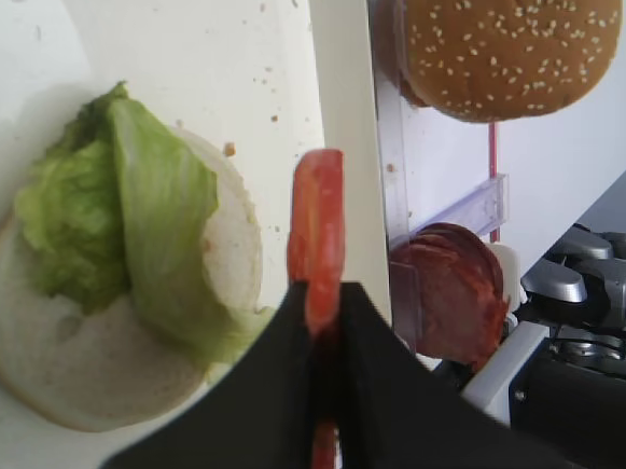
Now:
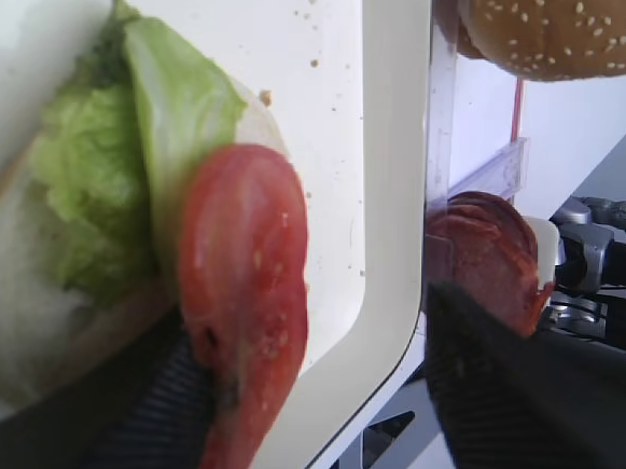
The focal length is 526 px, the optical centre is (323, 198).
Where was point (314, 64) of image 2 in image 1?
[274, 119]
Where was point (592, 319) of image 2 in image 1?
[617, 356]
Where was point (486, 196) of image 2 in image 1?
[450, 226]
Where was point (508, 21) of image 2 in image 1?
[437, 75]
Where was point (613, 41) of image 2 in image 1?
[527, 86]
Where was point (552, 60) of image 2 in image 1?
[479, 105]
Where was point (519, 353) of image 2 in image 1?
on the gripper
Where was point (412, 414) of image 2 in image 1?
hidden
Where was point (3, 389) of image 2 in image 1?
[7, 381]
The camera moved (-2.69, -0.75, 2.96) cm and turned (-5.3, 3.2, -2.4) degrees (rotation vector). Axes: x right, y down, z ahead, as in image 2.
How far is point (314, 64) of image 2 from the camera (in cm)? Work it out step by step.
In image 1: (274, 119)
Lens distortion: small
Without the rotation = (274, 119) rotated by (5.3, -3.2, 2.4) degrees = (247, 65)
Disparity in x = 247 - 314 = -67 px
Pixels from centre = 247 - 323 = -76 px
Depth = (focal length · move right - pixels from centre · move ahead) / disparity = (526 · (-2.69) - (-76) · 2.96) / (-67) = (-1414.94 - (-224.96)) / (-67) = -1189.98 / (-67) = 17.8 cm
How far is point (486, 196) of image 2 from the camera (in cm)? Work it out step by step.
In image 1: (450, 226)
Lens distortion: small
Without the rotation = (450, 226) rotated by (5.3, -3.2, 2.4) degrees = (419, 182)
Disparity in x = 419 - 486 = -67 px
Pixels from centre = 419 - 323 = 96 px
Depth = (focal length · move right - pixels from centre · move ahead) / disparity = (526 · (-2.69) - 96 · 2.96) / (-67) = (-1414.94 - 284.16) / (-67) = -1699.1 / (-67) = 25.4 cm
